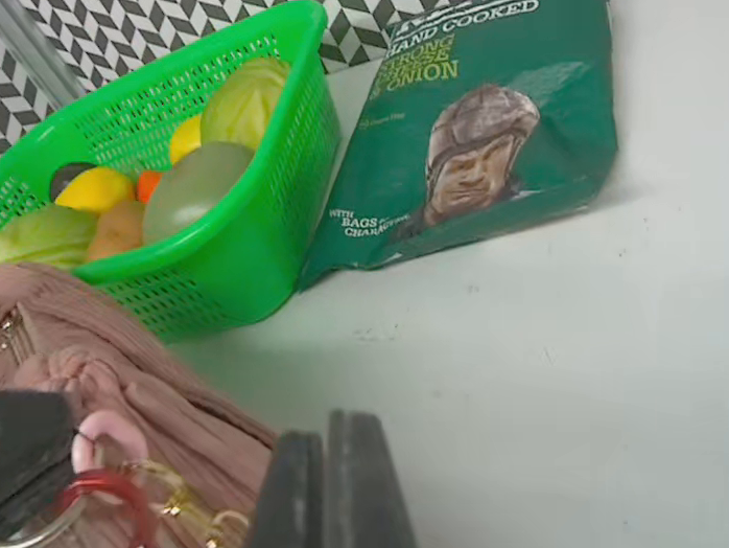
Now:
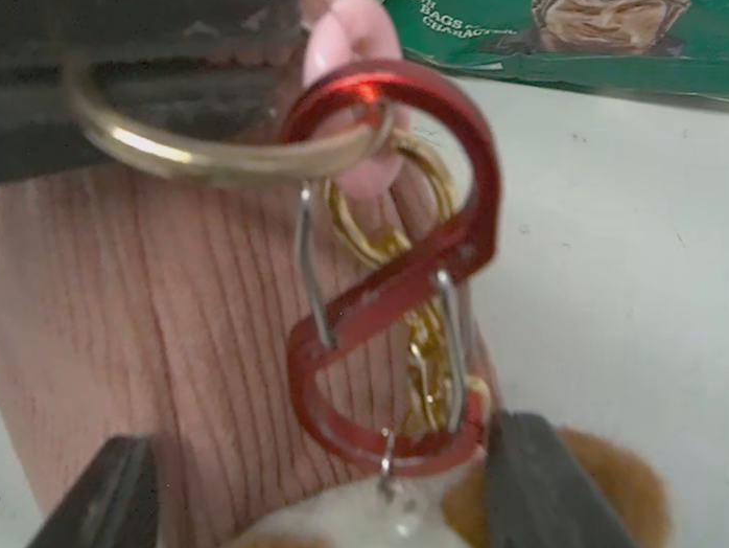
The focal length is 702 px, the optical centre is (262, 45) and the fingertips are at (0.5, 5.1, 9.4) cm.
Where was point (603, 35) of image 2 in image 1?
[469, 191]
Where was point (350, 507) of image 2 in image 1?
out of view
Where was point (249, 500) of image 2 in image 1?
out of view
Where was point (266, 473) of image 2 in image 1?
out of view
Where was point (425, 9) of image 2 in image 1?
[346, 221]
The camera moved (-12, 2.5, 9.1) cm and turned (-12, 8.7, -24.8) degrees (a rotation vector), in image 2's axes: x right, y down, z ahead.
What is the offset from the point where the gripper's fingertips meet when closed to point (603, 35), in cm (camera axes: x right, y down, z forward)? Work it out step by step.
Match in image 1: (469, 191)
Lens distortion: small
Without the rotation = (469, 191) rotated by (12, -8.7, 24.8) degrees = (311, 91)
Parallax in x = 311 − 603 = -292 px
Pixels from centre = 311 − 262 = 49 px
Depth = (focal length × move right − pixels from centre × move ahead) ÷ parallax = (702 × (-12) − 49 × 9.1) ÷ (-292) = (-8424 − 445.9) ÷ (-292) = -8869.9 ÷ (-292) = 30.4 cm
Right of the camera = (x − centre x) × depth ÷ focal length = (603 − 262) × 30.4 ÷ 702 = 14.8 cm
Down from the camera = (y − centre y) × depth ÷ focal length = (35 − 45) × 30.4 ÷ 702 = -0.4 cm
From the fingertips = (right, down, depth) − fingertips = (14.8, -0.4, 30.4) − (0.5, 5.1, 9.4) = (14.3, -5.5, 21.0) cm
Between the fingers? no
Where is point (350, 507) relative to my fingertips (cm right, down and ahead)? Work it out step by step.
Match in image 1: out of view, so can't triangulate
Estimated depth ≈ 9.1 cm
Right of the camera ≈ 1.1 cm
Down from the camera ≈ 5.6 cm
From the fingertips = (right, down, depth) − fingertips = (1.1, 5.6, 9.1) − (0.5, 5.1, 9.4) = (0.6, 0.5, -0.3) cm
Between the fingers? yes
